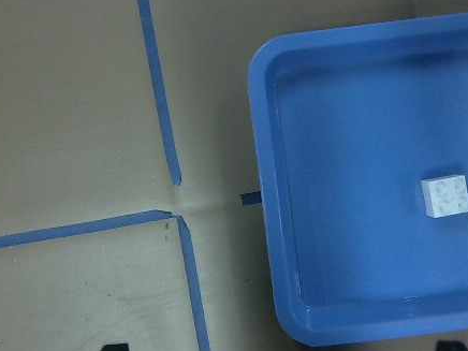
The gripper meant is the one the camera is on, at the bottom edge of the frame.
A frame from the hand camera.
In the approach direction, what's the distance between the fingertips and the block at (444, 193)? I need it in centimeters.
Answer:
27.0cm
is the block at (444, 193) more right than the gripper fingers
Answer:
yes
